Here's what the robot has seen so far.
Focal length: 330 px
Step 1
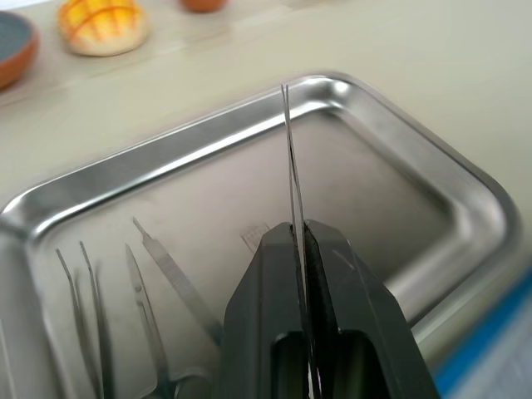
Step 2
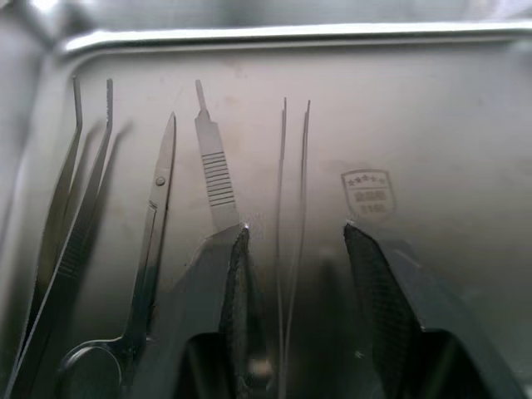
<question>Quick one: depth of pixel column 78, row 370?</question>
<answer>0.088 m</answer>
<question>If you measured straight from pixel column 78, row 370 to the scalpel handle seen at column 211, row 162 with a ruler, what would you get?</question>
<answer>0.077 m</answer>
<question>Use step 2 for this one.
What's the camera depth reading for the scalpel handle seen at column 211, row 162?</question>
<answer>0.124 m</answer>
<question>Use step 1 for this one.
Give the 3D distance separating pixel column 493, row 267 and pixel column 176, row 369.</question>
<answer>0.197 m</answer>
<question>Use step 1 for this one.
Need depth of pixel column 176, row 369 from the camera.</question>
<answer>0.168 m</answer>
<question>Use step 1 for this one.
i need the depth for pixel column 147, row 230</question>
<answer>0.224 m</answer>
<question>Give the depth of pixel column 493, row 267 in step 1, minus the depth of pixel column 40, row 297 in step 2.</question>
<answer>0.103 m</answer>
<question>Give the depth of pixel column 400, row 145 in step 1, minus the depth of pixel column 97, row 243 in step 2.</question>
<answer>0.160 m</answer>
